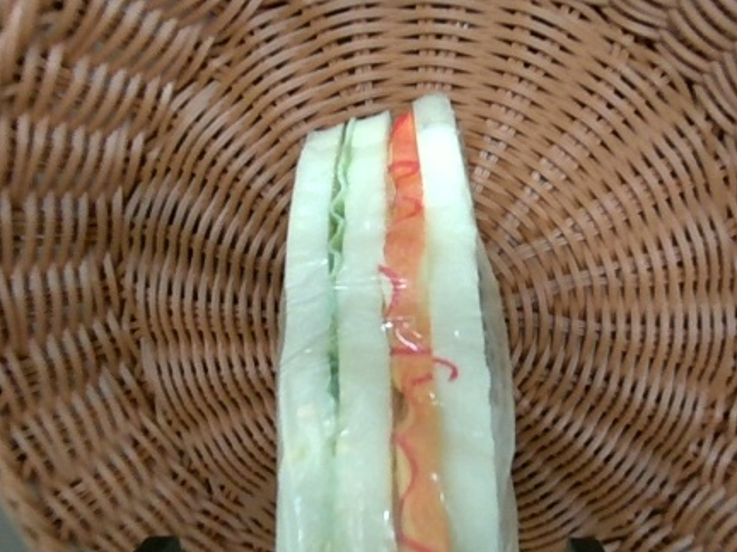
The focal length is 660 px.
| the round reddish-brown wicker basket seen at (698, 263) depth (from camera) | 20.5 centimetres |
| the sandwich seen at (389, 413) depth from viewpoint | 14.3 centimetres |
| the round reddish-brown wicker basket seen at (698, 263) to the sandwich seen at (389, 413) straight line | 12.3 centimetres |
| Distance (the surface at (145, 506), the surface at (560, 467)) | 15.0 centimetres |
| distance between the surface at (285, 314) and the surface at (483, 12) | 11.4 centimetres |
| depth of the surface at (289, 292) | 17.1 centimetres |
